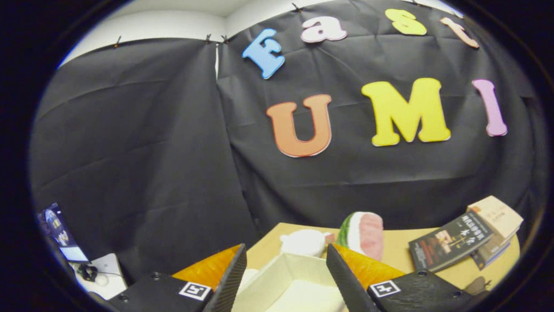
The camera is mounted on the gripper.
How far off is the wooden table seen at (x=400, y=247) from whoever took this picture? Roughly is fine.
I'd say 41 cm.
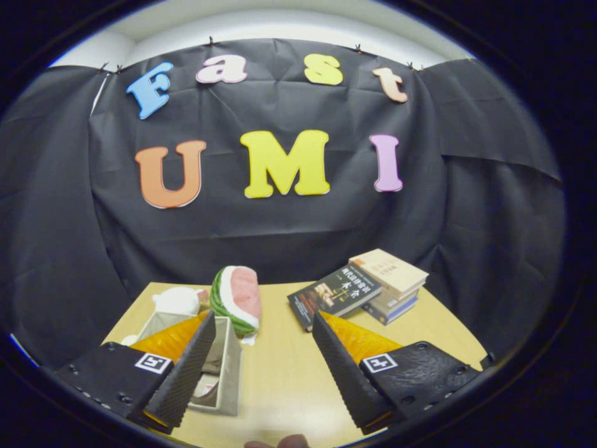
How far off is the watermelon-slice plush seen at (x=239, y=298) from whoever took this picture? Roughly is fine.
I'd say 49 cm.
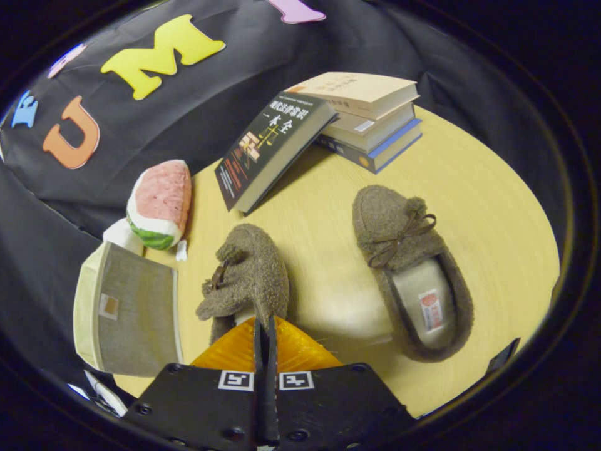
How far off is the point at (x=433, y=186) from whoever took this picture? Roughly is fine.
I'd say 26 cm.
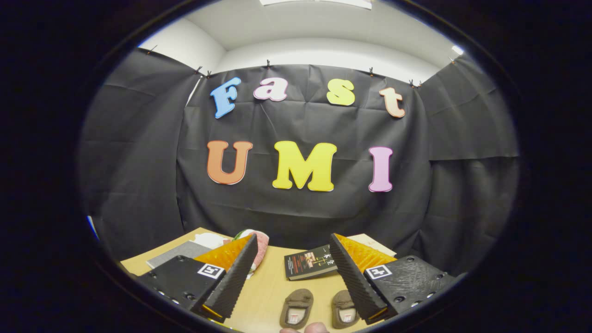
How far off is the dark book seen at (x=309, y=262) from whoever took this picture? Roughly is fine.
I'd say 49 cm.
